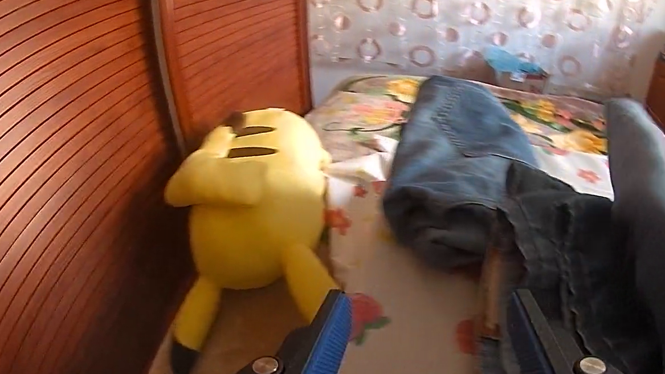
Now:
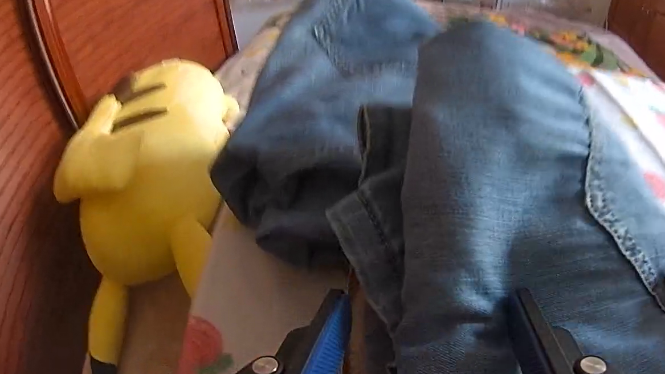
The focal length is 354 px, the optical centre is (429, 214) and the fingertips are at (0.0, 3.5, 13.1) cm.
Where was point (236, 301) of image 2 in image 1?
[391, 287]
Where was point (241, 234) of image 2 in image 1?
[391, 246]
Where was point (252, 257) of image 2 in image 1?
[402, 260]
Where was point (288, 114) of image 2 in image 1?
[433, 174]
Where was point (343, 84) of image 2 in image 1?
[463, 159]
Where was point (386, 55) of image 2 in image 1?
[486, 142]
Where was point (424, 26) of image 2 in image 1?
[507, 123]
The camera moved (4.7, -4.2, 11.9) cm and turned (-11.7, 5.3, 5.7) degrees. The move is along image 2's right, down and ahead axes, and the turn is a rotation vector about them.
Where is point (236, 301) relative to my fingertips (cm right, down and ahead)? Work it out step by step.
Match in image 1: (391, 287)
Lens distortion: too large to triangulate
Depth by eye ≈ 15.9 cm
Right of the camera ≈ -10.0 cm
Down from the camera ≈ 4.5 cm
From the fingertips = (right, down, depth) − fingertips = (-10.0, 4.5, 15.9) − (0.0, 3.5, 13.1) = (-10.0, 1.0, 2.8) cm
Between the fingers? no
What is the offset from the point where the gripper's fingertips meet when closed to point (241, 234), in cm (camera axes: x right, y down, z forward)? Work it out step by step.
Match in image 1: (391, 246)
Lens distortion: too large to triangulate
Depth by eye ≈ 18.6 cm
Right of the camera ≈ -11.0 cm
Down from the camera ≈ 1.1 cm
From the fingertips = (right, down, depth) − fingertips = (-11.0, 1.1, 18.6) − (0.0, 3.5, 13.1) = (-11.0, -2.4, 5.5) cm
Between the fingers? no
